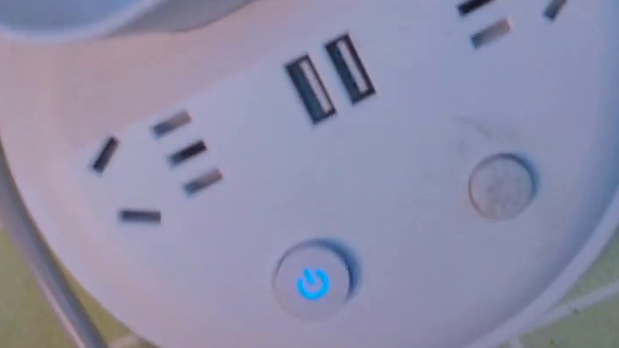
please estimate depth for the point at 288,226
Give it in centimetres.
The depth is 15.8 centimetres.
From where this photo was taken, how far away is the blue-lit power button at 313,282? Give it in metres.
0.158 metres, roughly.
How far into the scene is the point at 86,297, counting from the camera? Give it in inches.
Depth: 7.6 inches.
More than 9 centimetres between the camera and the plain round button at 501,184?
yes
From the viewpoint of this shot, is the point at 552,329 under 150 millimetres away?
no
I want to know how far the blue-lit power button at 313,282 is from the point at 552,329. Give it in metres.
I'd say 0.069 metres.
